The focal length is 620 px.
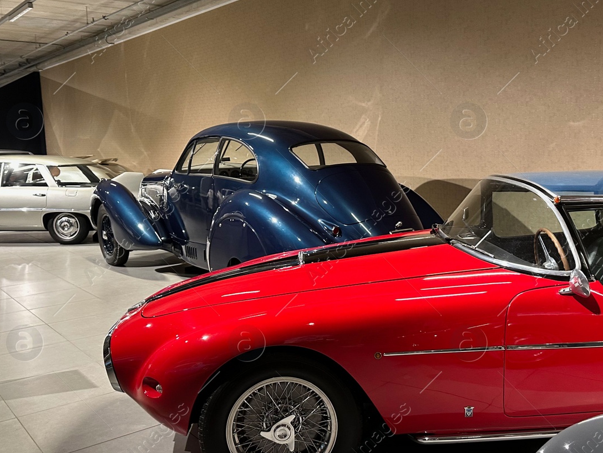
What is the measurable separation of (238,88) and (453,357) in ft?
32.3

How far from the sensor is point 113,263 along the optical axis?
821 centimetres

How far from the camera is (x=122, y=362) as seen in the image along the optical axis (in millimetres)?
2854

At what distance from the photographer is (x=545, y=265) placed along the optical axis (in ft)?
8.86

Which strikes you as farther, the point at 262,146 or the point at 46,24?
the point at 46,24

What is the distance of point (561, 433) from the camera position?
203 centimetres

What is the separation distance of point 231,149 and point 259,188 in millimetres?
787

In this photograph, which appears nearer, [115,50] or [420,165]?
[420,165]

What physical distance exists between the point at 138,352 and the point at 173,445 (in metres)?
0.75

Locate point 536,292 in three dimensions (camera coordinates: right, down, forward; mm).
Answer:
(1031, 288, 2615)

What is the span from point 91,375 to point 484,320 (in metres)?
2.95

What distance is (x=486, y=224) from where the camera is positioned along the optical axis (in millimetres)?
3200

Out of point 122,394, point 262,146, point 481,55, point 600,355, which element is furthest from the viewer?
point 481,55

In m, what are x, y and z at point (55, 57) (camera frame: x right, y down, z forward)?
(-7.64, -5.27, 20.06)

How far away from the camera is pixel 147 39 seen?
14895 millimetres

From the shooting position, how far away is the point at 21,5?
12864 mm

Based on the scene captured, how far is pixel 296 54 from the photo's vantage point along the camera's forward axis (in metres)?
10.2

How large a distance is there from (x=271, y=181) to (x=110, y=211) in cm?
263

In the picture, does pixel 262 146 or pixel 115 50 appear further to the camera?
pixel 115 50

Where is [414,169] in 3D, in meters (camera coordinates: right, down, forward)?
(1.57, -0.79, 8.45)

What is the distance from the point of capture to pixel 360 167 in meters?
5.90

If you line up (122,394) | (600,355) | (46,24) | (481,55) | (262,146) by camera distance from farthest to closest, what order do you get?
(46,24)
(481,55)
(262,146)
(122,394)
(600,355)

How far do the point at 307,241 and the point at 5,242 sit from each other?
24.1ft
